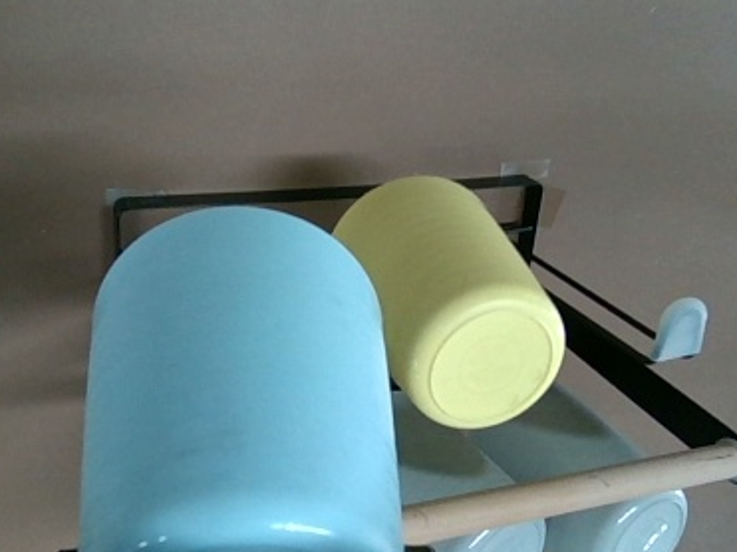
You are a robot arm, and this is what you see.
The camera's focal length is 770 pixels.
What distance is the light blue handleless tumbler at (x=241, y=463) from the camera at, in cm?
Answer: 12.0 cm.
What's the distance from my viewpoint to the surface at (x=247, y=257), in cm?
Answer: 16.4 cm.
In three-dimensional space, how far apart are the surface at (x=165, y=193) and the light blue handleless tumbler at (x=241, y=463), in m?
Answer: 0.262 m.
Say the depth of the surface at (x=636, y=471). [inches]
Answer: 11.6 in.
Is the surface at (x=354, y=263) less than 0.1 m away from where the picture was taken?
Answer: No.
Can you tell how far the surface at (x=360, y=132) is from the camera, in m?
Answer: 0.390 m.
